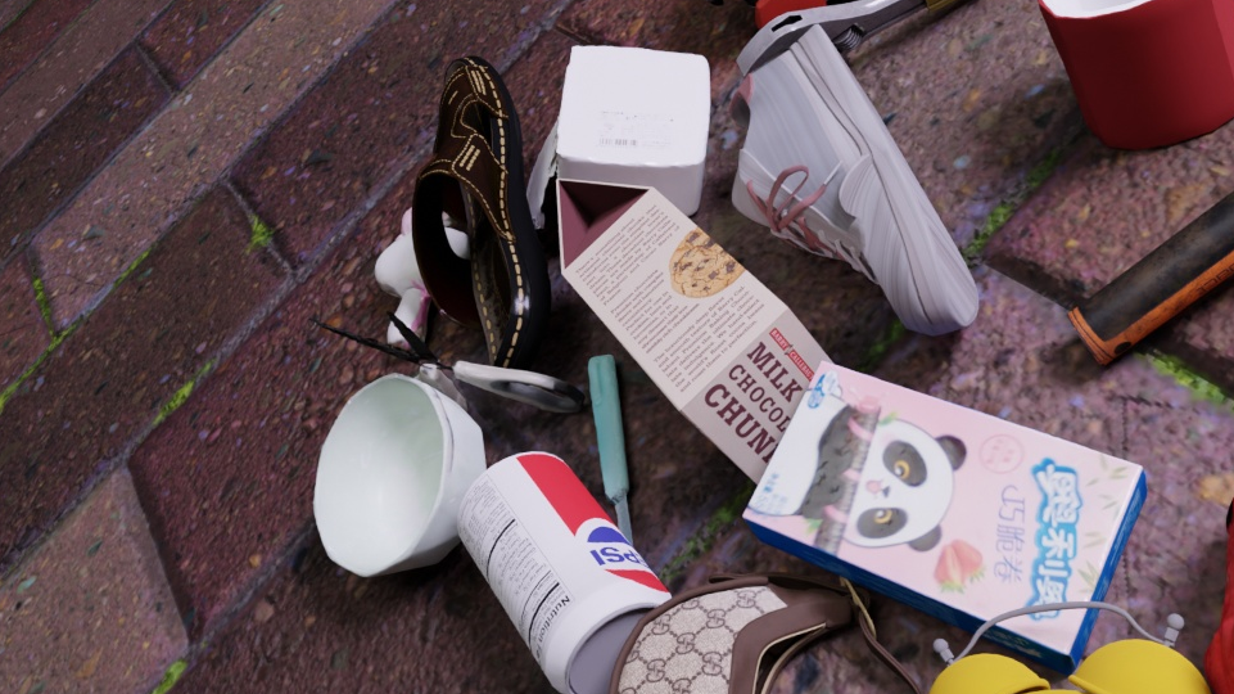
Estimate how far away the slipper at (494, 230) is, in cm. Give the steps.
Edge pixels: (454, 60), (513, 367)
Physical size parallel to the image plane ≈ 20.7 cm
Apparent size = √((513 - 454)² + (367 - 60)²) = 313 px
Focal length ≈ 1180 px
Depth = focal length · physical size / apparent size = 1180 · 20.7 / 313 = 78.0 cm
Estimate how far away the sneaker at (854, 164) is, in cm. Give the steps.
Edge pixels: (769, 60), (946, 334)
Physical size parallel to the image plane ≈ 17.7 cm
Apparent size = √((946 - 769)² + (334 - 60)²) = 326 px
Depth = focal length · physical size / apparent size = 1180 · 17.7 / 326 = 64.1 cm
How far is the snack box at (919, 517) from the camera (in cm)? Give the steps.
Edge pixels: (777, 443), (1113, 578)
Physical size parallel to the image plane ≈ 16.0 cm
Apparent size = √((1113 - 777)² + (578 - 443)²) = 362 px
Depth = focal length · physical size / apparent size = 1180 · 16.0 / 362 = 52.2 cm
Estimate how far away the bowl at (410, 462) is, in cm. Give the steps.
Edge pixels: (399, 373), (399, 572)
Physical size parallel to the image plane ≈ 11.8 cm
Apparent size = 572 - 373 = 199 px
Depth = focal length · physical size / apparent size = 1180 · 11.8 / 199 = 70.0 cm
